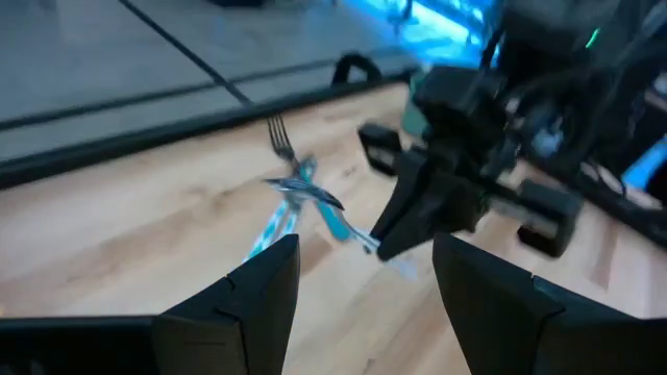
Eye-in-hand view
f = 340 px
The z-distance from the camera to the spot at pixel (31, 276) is 255 millimeters.
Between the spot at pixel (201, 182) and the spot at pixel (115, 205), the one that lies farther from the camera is the spot at pixel (201, 182).
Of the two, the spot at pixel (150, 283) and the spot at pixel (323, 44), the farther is the spot at pixel (323, 44).
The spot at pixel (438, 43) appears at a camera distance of 3974 millimeters.
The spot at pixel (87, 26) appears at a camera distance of 2141 millimeters.
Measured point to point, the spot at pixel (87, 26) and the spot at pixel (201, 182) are 2515 millimeters apart.
